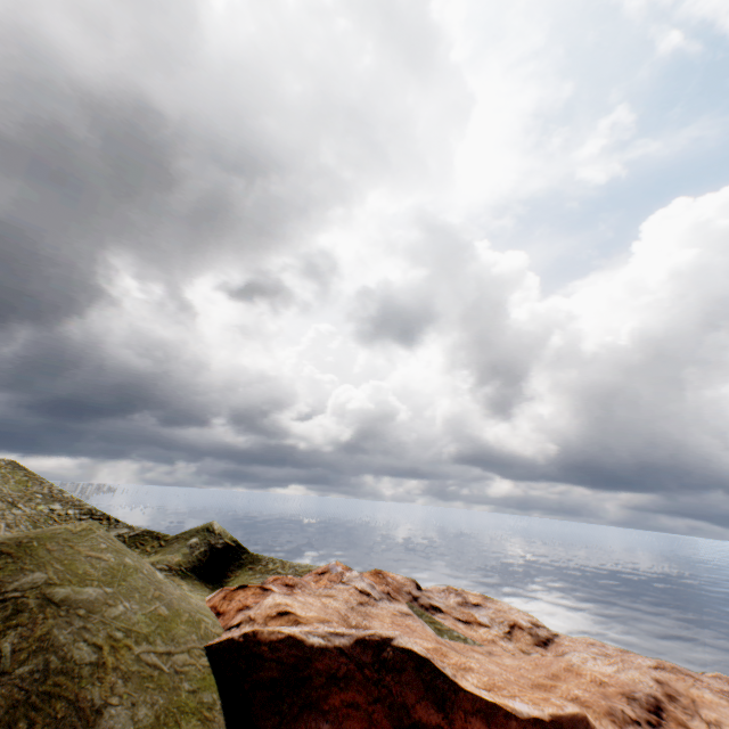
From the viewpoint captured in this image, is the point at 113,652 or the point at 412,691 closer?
the point at 113,652

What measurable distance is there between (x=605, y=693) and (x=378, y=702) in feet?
65.4

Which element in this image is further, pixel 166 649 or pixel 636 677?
pixel 636 677

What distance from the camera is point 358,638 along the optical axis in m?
19.2

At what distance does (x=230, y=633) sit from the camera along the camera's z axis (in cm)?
1922

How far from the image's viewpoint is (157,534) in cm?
4038

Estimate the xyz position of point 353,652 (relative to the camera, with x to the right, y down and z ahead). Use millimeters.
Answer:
(-558, 14820, 18781)

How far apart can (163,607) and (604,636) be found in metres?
85.0

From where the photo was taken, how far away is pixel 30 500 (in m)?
40.1

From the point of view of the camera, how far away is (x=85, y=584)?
1678 centimetres

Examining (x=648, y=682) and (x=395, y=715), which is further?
(x=648, y=682)

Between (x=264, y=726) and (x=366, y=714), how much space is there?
15.2 feet

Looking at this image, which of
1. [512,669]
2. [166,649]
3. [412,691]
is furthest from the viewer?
[512,669]

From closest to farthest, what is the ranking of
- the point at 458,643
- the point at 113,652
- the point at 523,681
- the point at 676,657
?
the point at 113,652, the point at 523,681, the point at 458,643, the point at 676,657

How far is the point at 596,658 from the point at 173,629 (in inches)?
1465

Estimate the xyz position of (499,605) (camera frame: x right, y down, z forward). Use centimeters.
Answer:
(1546, 2759, 4175)

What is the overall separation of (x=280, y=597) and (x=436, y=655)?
10176mm

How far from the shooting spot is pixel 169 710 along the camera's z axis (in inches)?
567

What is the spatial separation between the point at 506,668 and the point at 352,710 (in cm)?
1765

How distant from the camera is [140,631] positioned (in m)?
16.4

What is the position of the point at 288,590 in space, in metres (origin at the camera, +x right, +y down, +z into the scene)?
(-5.31, 15.84, 25.53)

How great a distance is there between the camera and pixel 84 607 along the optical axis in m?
15.6

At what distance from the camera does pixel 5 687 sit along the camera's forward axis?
1214 centimetres
